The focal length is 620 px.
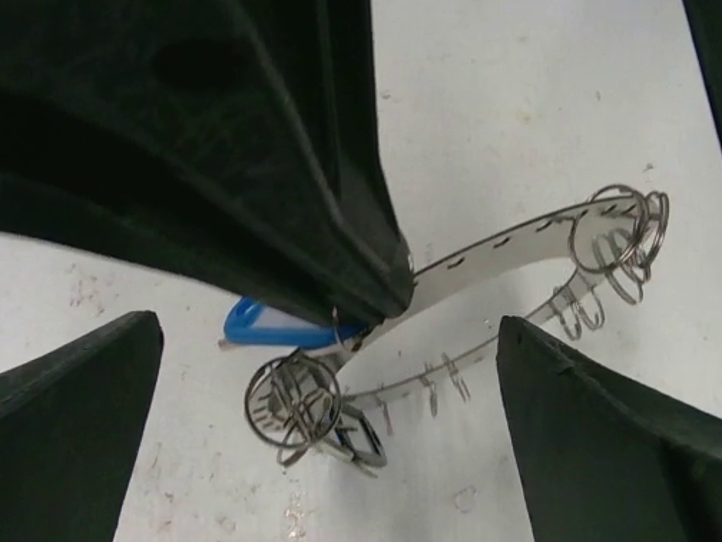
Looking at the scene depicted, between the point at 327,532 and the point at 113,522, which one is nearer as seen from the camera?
the point at 113,522

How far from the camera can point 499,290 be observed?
317 millimetres

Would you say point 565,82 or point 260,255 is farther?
point 565,82

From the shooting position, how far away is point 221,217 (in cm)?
8.4

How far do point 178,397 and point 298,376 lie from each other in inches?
7.55

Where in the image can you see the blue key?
(268, 324)

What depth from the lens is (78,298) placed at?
1.136 feet

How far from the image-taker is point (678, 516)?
6.8cm

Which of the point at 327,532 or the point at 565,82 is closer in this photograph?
the point at 327,532

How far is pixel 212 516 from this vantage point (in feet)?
0.97

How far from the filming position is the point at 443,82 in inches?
14.33

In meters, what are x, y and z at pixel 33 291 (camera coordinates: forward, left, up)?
(0.352, 0.188, -0.012)

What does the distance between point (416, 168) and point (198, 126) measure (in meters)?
0.29

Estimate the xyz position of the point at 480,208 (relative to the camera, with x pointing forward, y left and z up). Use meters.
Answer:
(0.333, -0.064, 0.034)

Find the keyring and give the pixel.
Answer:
(503,245)

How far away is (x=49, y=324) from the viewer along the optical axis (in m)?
0.34

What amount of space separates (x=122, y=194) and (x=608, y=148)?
31.6 cm

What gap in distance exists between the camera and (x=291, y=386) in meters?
0.15

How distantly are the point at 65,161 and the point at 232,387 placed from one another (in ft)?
0.87
